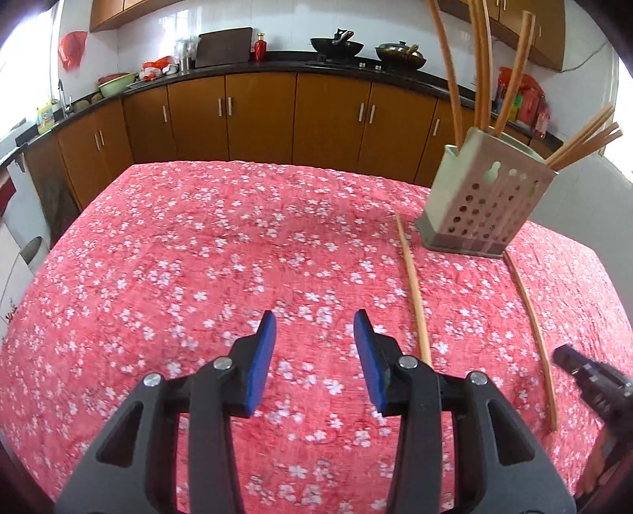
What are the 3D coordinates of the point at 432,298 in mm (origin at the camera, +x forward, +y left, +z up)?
(197, -104, -36)

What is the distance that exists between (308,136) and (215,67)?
75.8 centimetres

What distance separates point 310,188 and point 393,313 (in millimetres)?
185

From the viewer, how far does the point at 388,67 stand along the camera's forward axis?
3.382 ft

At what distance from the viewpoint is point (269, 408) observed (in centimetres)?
12.7

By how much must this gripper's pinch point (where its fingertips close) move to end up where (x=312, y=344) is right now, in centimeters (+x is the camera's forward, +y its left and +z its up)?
(3.0, 0.2, -2.5)

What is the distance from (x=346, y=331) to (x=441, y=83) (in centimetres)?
193.6

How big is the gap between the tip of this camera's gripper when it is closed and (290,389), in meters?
0.051

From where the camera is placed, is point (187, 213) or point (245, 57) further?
point (245, 57)

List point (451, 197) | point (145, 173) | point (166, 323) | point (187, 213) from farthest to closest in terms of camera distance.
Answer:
point (145, 173) → point (187, 213) → point (451, 197) → point (166, 323)

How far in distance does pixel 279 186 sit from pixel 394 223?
0.485 feet

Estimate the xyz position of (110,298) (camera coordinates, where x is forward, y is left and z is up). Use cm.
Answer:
(15.9, 18.5, -3.6)

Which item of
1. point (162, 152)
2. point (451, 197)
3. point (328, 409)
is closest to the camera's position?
point (328, 409)

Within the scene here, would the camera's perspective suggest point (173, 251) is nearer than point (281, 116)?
Yes

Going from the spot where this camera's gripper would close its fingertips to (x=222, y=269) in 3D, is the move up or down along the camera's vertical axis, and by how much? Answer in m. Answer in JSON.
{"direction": "up", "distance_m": 0.025}

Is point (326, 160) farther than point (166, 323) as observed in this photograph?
Yes

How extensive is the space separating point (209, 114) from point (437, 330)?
4.537 ft

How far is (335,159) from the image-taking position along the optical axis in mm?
1273

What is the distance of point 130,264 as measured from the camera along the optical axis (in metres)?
0.187

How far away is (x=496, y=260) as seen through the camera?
0.246 metres

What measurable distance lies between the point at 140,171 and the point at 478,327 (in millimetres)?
508

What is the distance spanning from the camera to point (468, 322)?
180 millimetres

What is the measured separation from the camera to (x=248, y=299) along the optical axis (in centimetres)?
18.0

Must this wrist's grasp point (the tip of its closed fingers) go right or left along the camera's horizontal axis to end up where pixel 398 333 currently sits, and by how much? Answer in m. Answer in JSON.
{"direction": "right", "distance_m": 0.063}

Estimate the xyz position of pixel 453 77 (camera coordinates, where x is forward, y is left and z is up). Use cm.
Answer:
(11.9, -10.1, 13.2)

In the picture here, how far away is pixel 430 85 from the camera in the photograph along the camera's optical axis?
118.7cm

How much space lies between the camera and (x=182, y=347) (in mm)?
145
